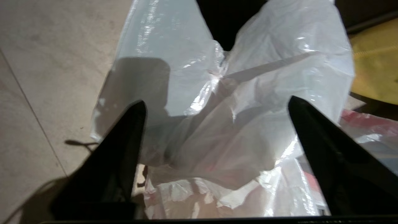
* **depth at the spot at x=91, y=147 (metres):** 0.500
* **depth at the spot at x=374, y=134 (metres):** 0.249
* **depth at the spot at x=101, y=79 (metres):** 0.490
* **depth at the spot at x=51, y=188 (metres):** 0.488
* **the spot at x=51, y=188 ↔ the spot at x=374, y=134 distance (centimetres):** 64.4
